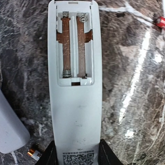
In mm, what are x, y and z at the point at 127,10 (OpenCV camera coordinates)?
(41, -64, 87)

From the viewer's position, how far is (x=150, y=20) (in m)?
0.086

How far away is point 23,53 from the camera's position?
9.8cm

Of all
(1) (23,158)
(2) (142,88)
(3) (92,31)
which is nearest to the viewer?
(3) (92,31)

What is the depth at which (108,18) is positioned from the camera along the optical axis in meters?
0.089

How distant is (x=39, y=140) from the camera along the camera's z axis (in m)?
0.109

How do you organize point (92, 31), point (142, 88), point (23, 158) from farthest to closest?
point (23, 158)
point (142, 88)
point (92, 31)

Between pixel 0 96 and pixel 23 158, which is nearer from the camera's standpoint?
pixel 0 96

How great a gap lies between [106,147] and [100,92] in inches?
1.62

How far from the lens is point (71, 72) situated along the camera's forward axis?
8.0cm

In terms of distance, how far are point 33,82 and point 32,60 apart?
2.0 cm

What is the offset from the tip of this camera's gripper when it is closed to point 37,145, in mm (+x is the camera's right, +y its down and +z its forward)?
(-45, 14, 18)

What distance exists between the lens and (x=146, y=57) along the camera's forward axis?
0.091 m

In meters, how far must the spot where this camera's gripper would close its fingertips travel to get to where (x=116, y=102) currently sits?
0.050

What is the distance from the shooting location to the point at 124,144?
0.102m

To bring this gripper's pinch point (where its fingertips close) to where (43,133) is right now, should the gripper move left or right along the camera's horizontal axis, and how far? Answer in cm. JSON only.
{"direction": "left", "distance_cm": 3.6}

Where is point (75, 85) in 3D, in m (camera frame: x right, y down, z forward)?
(-0.005, 0.002, 0.077)

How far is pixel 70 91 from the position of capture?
0.076m

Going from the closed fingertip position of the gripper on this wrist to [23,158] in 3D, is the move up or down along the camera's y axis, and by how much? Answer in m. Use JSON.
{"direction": "down", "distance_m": 0.043}

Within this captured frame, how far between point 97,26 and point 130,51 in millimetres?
36

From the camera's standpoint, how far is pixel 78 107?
0.254 feet

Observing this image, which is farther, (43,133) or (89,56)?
(43,133)

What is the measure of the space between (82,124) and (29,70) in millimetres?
66

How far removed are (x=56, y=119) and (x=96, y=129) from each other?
0.097 feet

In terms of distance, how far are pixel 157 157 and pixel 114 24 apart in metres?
0.153

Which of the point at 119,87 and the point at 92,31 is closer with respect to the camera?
the point at 92,31

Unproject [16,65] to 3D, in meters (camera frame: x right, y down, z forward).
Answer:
(-0.063, -0.017, 0.100)
